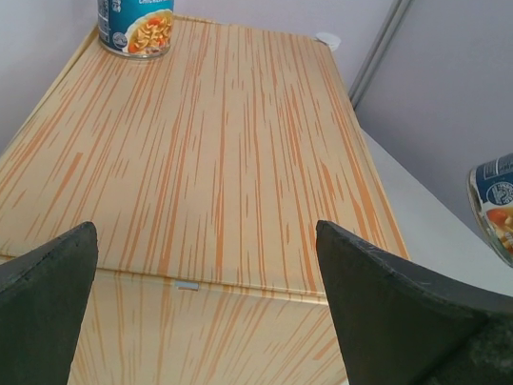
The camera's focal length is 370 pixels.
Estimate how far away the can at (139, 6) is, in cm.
39.5
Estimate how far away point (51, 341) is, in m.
0.11
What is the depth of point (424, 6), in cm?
79.1
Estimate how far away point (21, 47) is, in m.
0.55
